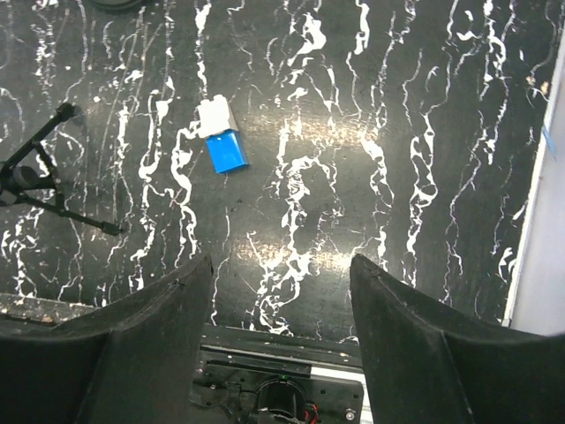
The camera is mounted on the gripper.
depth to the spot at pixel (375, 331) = 108mm.
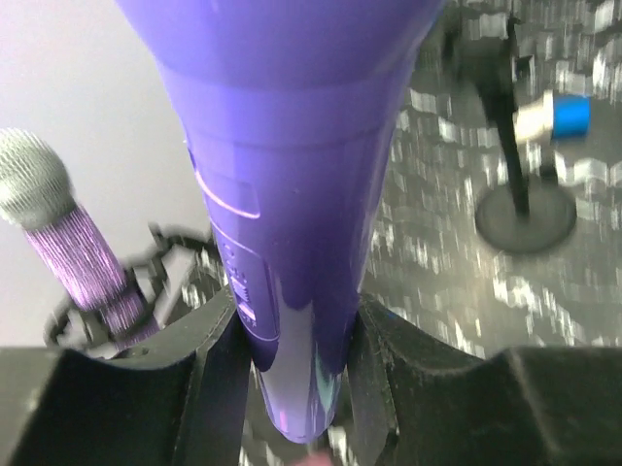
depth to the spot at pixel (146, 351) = 72mm.
